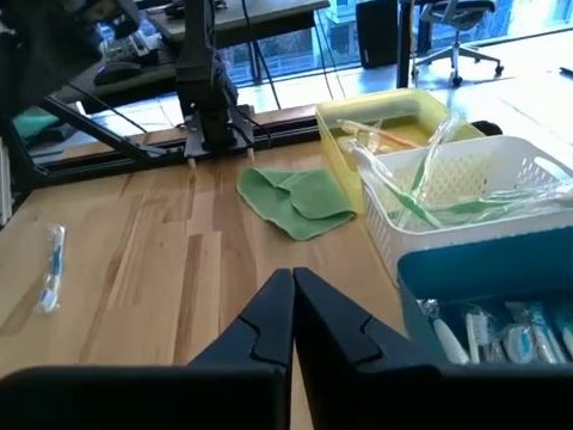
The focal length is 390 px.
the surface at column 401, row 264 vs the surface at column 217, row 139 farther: The surface at column 217, row 139
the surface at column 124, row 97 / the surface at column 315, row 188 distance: 68 cm
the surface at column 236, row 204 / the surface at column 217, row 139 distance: 18 cm
